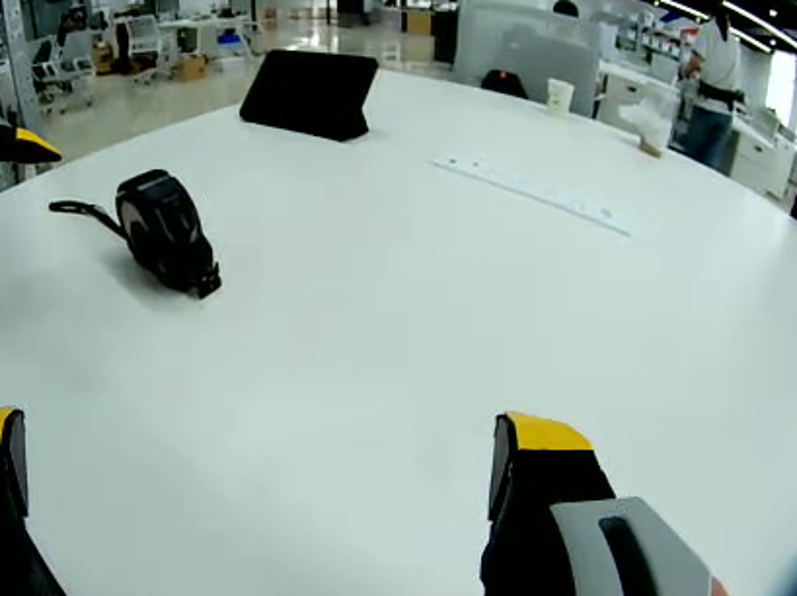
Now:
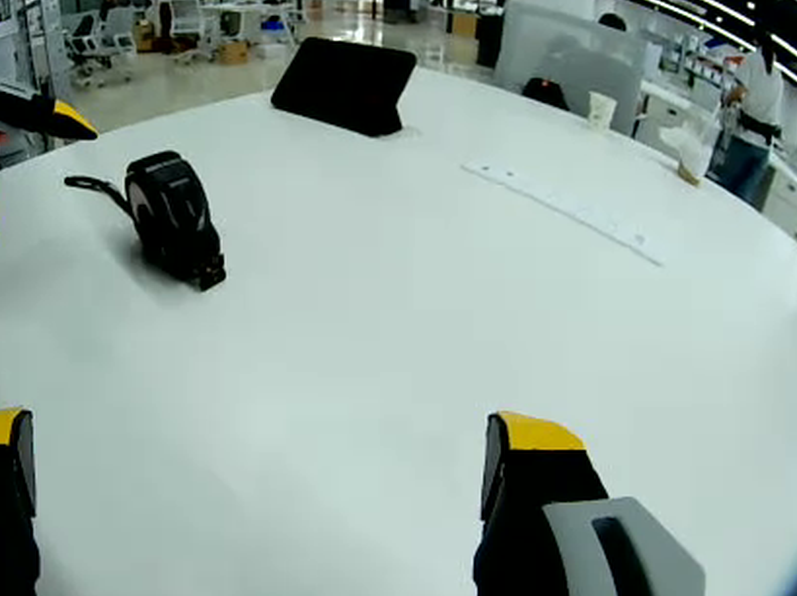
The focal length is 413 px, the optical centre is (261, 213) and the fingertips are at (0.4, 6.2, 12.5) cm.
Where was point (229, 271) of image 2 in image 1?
[223, 280]
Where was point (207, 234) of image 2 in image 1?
[200, 246]
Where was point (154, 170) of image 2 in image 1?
[146, 188]
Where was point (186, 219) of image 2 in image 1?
[180, 232]
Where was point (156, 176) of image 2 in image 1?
[148, 194]
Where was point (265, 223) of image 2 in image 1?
[252, 232]
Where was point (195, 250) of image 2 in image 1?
[190, 261]
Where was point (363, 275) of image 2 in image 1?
[349, 272]
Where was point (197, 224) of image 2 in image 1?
[190, 237]
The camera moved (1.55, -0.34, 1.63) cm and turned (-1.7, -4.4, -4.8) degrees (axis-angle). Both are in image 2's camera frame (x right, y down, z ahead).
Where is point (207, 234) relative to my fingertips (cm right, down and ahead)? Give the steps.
Same point in image 1: (200, 246)
Lens distortion: small
Corrected for the turn = (200, 246) rotated by (1.7, 4.4, 4.8) degrees = (230, 230)
Shift in x = 230 - 207 = 23 px
Pixels from centre = 230 - 261 = -31 px
Depth = (focal length * move right - pixels from centre * move ahead) / shift = (413 * 1.55 - (-31) * 1.63) / 23 = (640.15 - (-50.53)) / 23 = 690.68 / 23 = 30.0 cm
Right of the camera = (x - centre x) * depth / focal length = (207 - 261) * 30.0 / 413 = -3.9 cm
Down from the camera = (y - centre y) * depth / focal length = (234 - 213) * 30.0 / 413 = 1.5 cm
From the fingertips = (right, down, depth) - fingertips = (-3.9, 1.5, 30.0) - (0.4, 6.2, 12.5) = (-4.3, -4.7, 17.5) cm
Would the fingertips close on that exact spot? no
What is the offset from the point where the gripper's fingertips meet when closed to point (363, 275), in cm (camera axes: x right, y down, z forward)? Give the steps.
Same point in image 1: (349, 272)
Lens distortion: too large to triangulate
Depth by eye ~ 31.8 cm
Right of the camera ~ 8.1 cm
Down from the camera ~ 4.9 cm
From the fingertips = (right, down, depth) - fingertips = (8.1, 4.9, 31.8) - (0.4, 6.2, 12.5) = (7.7, -1.3, 19.3) cm
Would the fingertips close on that exact spot? no
